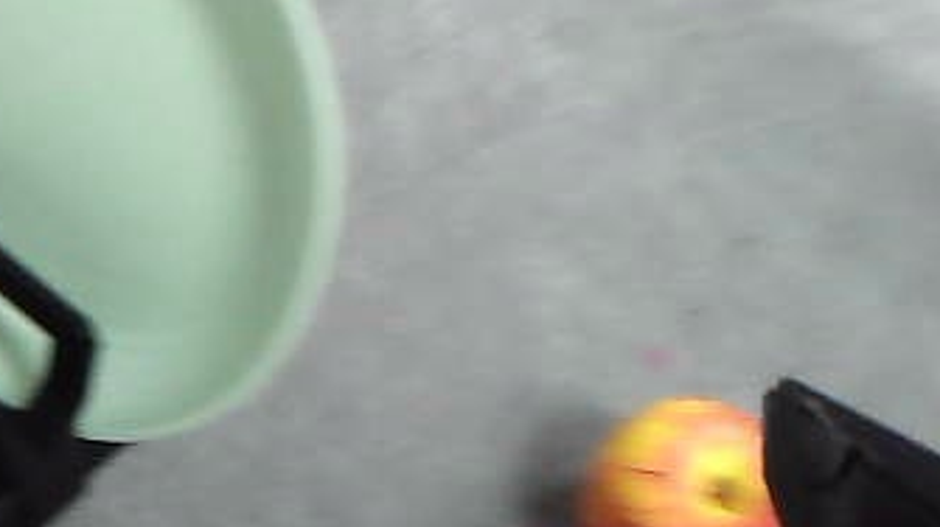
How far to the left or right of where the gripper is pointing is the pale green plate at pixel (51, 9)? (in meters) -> Left by 0.090 meters.
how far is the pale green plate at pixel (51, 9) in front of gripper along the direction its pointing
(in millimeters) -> 284 millimeters.
